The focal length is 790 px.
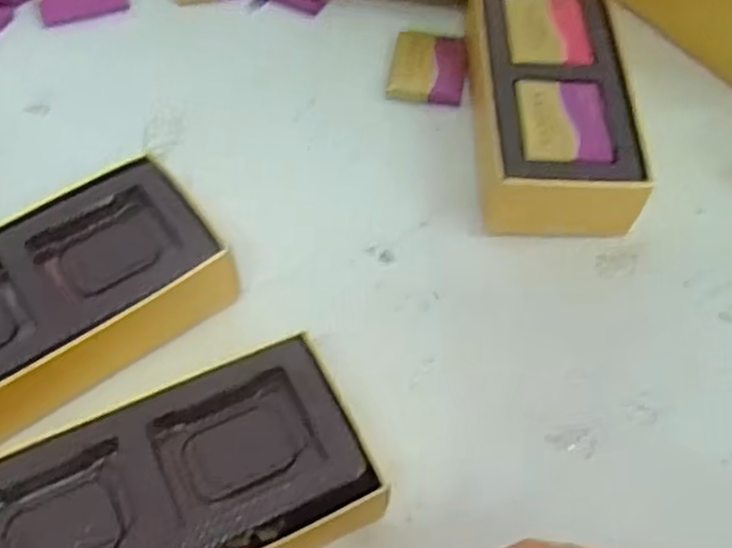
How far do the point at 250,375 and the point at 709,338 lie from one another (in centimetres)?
15.9

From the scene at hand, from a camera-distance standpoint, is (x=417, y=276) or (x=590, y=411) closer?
(x=590, y=411)

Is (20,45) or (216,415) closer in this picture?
(216,415)

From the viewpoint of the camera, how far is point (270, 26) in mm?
361

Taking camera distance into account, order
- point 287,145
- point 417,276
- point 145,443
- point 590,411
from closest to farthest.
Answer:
point 145,443 → point 590,411 → point 417,276 → point 287,145

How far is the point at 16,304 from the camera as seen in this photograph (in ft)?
0.81

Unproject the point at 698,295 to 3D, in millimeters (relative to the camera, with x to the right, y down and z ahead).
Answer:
(119, 8, 282)

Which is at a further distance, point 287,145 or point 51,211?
point 287,145

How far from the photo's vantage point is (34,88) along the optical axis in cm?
33.9

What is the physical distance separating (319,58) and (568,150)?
0.13 m

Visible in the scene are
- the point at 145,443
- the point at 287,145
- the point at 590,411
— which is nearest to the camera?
the point at 145,443

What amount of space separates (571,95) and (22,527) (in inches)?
9.11

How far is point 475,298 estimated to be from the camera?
10.95 inches

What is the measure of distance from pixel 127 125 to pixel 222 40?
0.207 feet

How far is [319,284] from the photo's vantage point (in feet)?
0.94

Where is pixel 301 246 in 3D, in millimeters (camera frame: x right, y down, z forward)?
(-24, -10, 295)

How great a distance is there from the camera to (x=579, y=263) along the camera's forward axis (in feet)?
0.96

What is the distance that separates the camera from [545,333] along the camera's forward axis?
27.3 centimetres

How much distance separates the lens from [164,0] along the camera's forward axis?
369 mm

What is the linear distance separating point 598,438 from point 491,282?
0.216 ft

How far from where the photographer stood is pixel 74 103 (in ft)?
1.10

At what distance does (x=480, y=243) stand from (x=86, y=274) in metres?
0.14

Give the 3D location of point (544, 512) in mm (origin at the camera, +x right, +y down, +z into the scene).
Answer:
(54, 73, 239)
